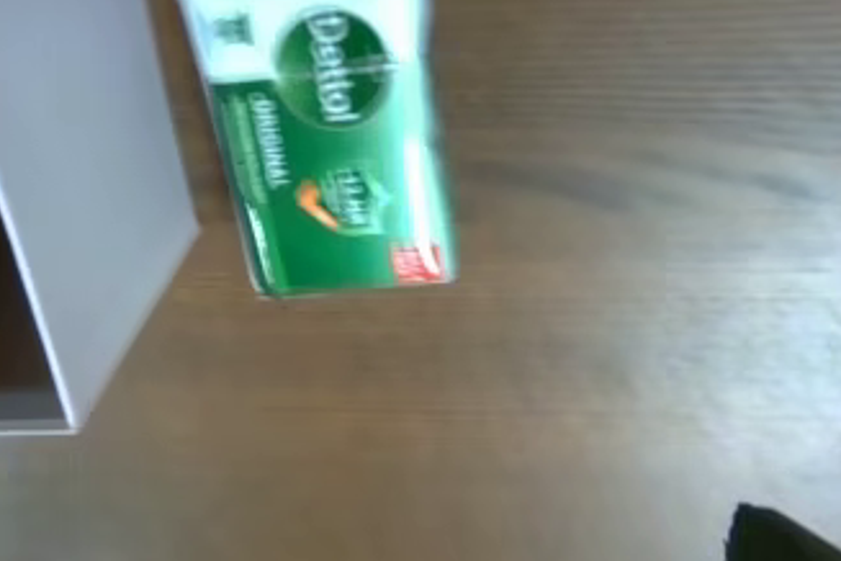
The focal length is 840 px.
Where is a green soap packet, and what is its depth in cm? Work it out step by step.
Location: (304, 24)
Edge pixels: (219, 134), (434, 111)
Size in the image = sqrt((434 - 219)^2 + (134 - 111)^2) = 216 px
True size: about 5.3 cm
Distance from the camera = focal length * true size / size in the image = 840 * 5.3 / 216 = 20.6 cm
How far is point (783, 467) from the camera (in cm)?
26.8
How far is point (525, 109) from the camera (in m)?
0.222
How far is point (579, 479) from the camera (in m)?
0.283
